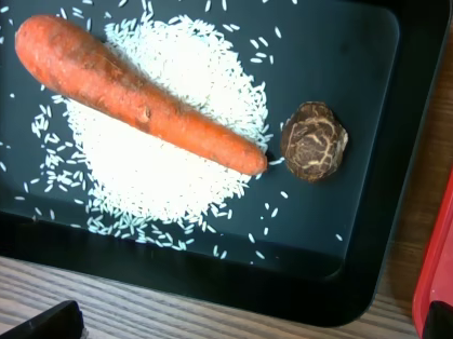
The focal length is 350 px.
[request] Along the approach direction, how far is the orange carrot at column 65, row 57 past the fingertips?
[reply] 0.117 meters
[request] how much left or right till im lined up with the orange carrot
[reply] 0.096 meters left
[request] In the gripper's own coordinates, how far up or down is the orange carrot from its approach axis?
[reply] 0.057 meters up
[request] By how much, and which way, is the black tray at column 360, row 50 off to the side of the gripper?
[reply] 0.059 meters right
